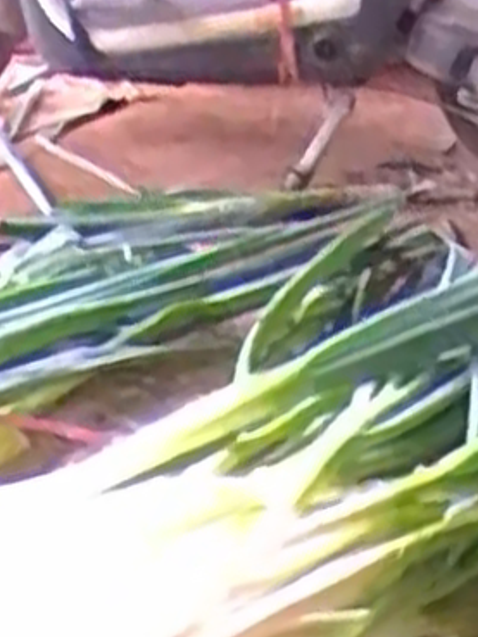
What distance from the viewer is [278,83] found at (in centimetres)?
180.4

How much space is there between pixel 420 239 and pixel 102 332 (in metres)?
0.48

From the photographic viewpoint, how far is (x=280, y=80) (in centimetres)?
179.6

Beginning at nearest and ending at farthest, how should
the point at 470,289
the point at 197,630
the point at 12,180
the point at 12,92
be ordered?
the point at 197,630 → the point at 470,289 → the point at 12,180 → the point at 12,92

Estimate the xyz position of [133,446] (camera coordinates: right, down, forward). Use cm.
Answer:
(-8.5, 10.3, 101.2)

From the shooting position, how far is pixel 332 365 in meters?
1.07

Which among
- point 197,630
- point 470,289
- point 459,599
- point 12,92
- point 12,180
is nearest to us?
point 197,630

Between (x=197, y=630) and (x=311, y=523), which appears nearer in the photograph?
(x=197, y=630)

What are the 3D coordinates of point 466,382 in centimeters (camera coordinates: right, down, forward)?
(18.3, 5.1, 100.7)

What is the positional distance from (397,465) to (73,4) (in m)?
1.00

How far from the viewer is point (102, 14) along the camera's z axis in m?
1.69

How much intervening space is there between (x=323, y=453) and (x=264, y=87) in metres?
1.02

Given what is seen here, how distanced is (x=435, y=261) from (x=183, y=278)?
331mm

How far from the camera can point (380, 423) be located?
3.219 ft

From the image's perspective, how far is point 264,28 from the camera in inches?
66.76

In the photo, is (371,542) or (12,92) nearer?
(371,542)

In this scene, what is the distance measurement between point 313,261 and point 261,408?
35.3 centimetres

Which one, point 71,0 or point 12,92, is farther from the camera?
point 12,92

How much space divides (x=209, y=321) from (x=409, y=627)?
48.8cm

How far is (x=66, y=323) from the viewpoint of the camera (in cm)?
120.2

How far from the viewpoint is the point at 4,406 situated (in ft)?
3.51

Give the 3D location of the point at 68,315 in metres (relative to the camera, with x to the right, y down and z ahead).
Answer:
(-0.165, -0.003, 1.214)

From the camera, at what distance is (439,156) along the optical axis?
192.4 centimetres
